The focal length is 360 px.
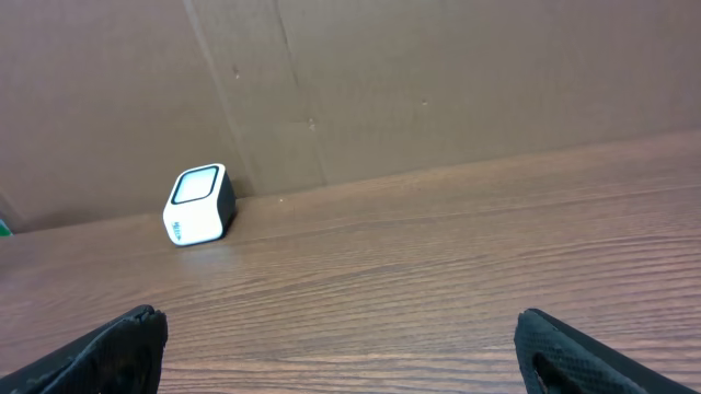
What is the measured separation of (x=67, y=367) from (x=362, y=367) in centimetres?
26.6

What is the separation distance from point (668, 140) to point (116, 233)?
0.94 meters

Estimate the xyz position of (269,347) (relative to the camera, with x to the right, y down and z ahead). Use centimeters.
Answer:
(-7.4, 14.5, 33.8)

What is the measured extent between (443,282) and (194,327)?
27.3 cm

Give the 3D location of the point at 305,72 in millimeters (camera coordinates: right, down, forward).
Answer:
(-68, -198, 573)

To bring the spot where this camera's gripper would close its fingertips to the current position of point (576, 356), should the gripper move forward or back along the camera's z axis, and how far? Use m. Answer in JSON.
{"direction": "back", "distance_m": 0.024}

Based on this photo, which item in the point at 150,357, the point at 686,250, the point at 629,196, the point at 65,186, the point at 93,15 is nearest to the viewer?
the point at 150,357

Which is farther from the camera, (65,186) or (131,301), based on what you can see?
(65,186)

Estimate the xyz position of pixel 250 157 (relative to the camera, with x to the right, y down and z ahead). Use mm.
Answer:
(-180, -71, 658)

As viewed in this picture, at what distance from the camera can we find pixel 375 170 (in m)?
0.64

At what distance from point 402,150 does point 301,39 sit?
9.48 inches

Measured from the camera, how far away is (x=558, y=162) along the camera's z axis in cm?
53.2

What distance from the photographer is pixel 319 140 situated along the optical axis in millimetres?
623

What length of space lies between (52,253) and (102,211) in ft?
0.44

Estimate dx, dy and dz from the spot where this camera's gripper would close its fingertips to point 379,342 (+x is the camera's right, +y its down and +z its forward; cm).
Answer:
(2.9, 9.5, 21.9)

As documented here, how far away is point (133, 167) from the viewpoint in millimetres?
710

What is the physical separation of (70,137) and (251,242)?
47.8cm

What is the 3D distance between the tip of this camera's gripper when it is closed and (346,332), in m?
0.26

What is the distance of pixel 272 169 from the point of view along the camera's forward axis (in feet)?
2.18

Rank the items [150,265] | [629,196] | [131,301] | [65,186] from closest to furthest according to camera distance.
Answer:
[629,196]
[131,301]
[150,265]
[65,186]

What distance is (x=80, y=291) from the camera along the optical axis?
20.31 inches

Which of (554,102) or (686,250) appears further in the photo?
(554,102)

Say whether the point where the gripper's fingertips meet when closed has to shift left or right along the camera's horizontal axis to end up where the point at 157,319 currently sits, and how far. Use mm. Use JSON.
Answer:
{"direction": "left", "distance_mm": 49}

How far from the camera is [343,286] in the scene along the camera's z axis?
1.289 ft

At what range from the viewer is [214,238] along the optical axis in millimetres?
556

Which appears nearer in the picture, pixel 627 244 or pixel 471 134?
pixel 627 244

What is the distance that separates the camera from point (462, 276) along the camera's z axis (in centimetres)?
36.4
